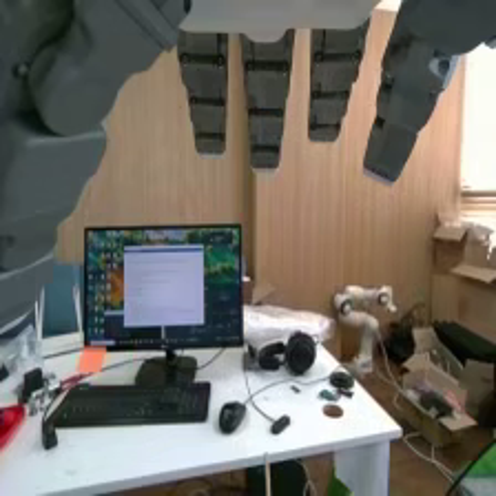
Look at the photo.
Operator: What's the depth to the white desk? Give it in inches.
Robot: 30.1 inches
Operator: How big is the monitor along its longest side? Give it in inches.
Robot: 20.9 inches
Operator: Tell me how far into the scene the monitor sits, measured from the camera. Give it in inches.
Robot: 40.7 inches
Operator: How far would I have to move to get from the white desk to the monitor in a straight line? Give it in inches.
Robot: 23.0 inches
